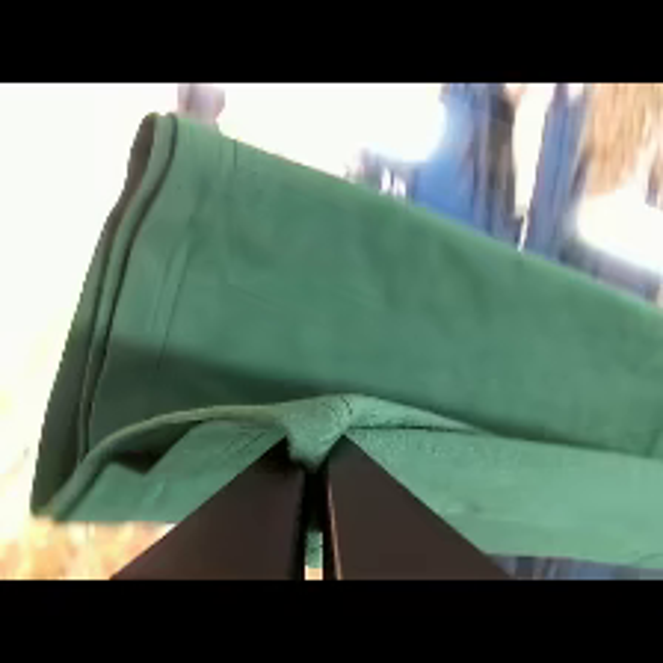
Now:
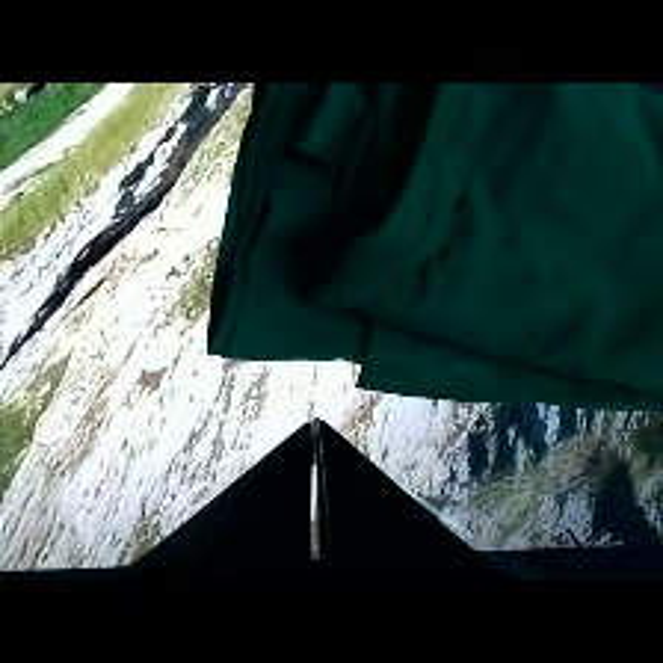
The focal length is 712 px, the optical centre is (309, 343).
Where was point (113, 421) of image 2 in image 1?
out of view
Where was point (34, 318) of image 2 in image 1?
out of view
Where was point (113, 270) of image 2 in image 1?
out of view
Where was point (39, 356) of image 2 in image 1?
out of view
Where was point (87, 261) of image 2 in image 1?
out of view
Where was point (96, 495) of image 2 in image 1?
out of view
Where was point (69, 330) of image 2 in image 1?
out of view
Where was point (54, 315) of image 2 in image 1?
out of view
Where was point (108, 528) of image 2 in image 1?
out of view
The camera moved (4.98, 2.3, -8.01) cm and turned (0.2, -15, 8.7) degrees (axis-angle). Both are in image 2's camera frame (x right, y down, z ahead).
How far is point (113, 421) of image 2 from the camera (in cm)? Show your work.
Same point in image 1: out of view, so can't triangulate
Depth ≈ 34.7 cm
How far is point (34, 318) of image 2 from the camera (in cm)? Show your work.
Same point in image 1: out of view, so can't triangulate
Depth ≈ 32.6 cm
